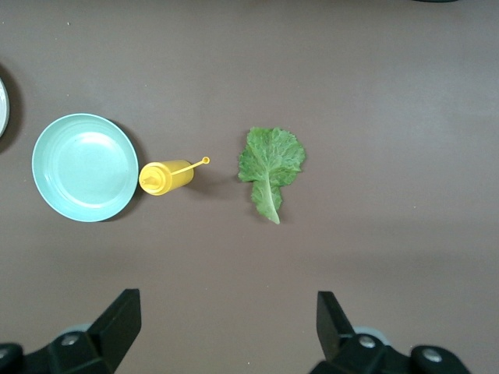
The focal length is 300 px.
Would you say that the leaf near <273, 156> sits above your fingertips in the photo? Yes.
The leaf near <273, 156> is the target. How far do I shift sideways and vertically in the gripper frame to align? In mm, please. Right by 53 mm, up by 73 mm.
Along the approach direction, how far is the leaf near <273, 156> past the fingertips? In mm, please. About 385 mm.
